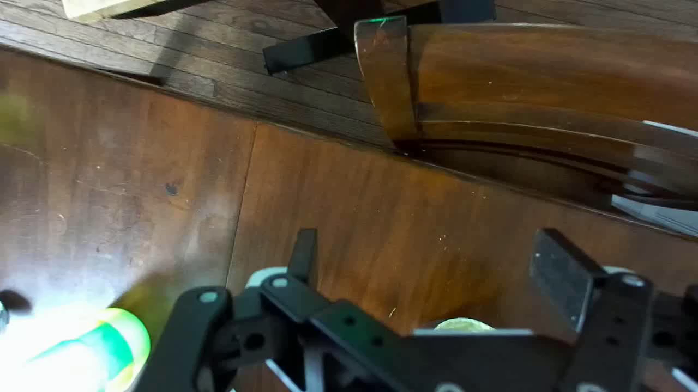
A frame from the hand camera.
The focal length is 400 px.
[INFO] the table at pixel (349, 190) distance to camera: 477 mm
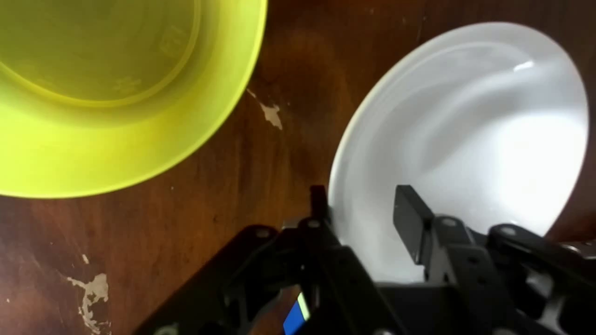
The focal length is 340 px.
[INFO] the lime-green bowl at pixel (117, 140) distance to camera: 124 mm
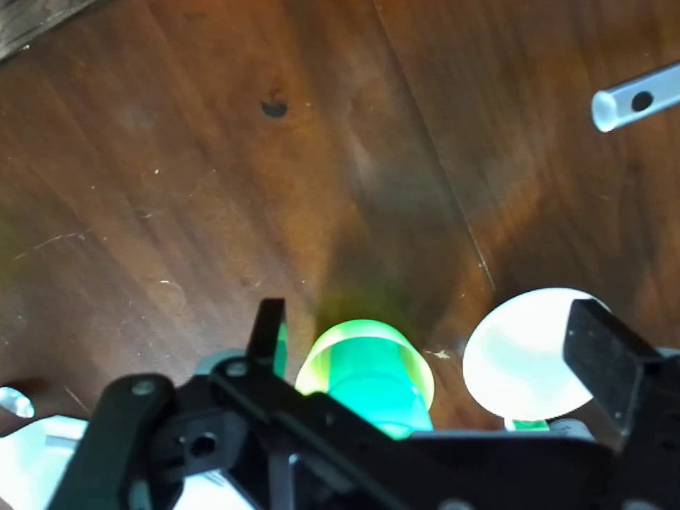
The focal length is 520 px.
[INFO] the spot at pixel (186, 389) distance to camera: 114 mm
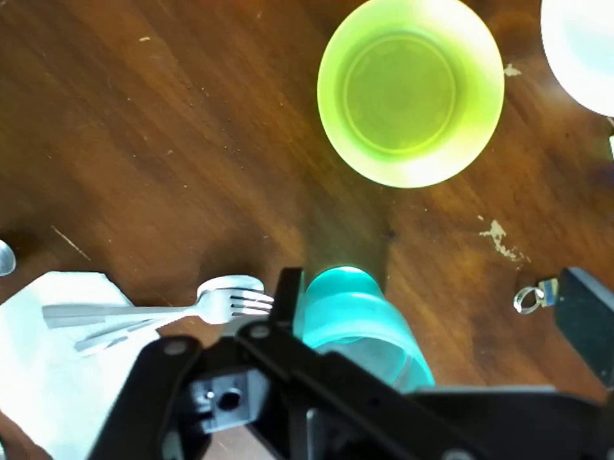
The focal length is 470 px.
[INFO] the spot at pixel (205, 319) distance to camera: 373 mm
